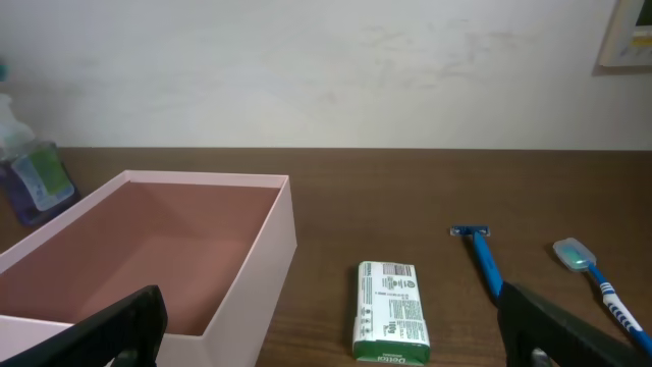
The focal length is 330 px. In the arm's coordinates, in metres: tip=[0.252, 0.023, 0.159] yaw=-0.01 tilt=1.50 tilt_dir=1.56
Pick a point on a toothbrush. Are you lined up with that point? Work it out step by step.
Toothbrush: pixel (576, 256)
Spot straight below the gripper: below the picture
Gap right in the picture ≈ 0.245 m
Gap up in the picture ≈ 0.187 m
Picture right, in the arm's axes = (cos(yaw), sin(yaw)) = (cos(-0.01), sin(-0.01)) = (1.000, -0.010)
Picture up, in the arm's axes = (-sin(yaw), cos(yaw)) = (0.010, 1.000)
Move = gap right × picture right + gap up × picture up = 0.245 × (1.000, -0.010) + 0.187 × (0.010, 1.000) = (0.247, 0.185) m
Target = tip + move = (0.252, 0.023) + (0.247, 0.185) = (0.499, 0.208) m
Distance to move = √(0.247² + 0.185²) = 0.309 m
Lined up (within 0.02 m)? 0.309 ≥ 0.02, so no
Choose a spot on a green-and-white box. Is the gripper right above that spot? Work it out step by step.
Green-and-white box: pixel (390, 331)
Spot straight below the gripper: below the picture
Gap right in the picture ≈ 0.043 m
Gap up in the picture ≈ 0.097 m
Picture right, in the arm's axes = (cos(yaw), sin(yaw)) = (cos(-0.01), sin(-0.01)) = (1.000, -0.010)
Picture up, in the arm's axes = (-sin(yaw), cos(yaw)) = (0.010, 1.000)
Move = gap right × picture right + gap up × picture up = 0.043 × (1.000, -0.010) + 0.097 × (0.010, 1.000) = (0.044, 0.097) m
Target = tip + move = (0.252, 0.023) + (0.044, 0.097) = (0.296, 0.120) m
Distance to move = √(0.044² + 0.097²) = 0.107 m
Lined up (within 0.02 m)? 0.107 ≥ 0.02, so no
